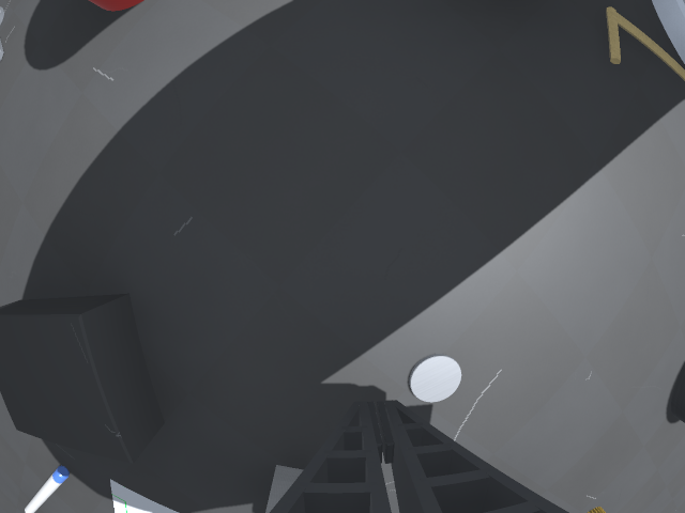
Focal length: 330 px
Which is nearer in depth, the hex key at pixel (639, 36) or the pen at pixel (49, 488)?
hex key
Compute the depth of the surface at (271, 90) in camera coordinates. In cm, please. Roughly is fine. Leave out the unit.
9
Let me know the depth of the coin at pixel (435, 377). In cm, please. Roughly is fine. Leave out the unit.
10
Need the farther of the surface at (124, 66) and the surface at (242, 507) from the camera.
surface at (242, 507)
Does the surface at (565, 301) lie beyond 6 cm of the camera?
yep
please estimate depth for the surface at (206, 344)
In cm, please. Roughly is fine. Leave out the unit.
10
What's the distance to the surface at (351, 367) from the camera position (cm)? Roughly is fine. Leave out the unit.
10
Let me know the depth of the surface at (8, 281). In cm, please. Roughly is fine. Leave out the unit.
10
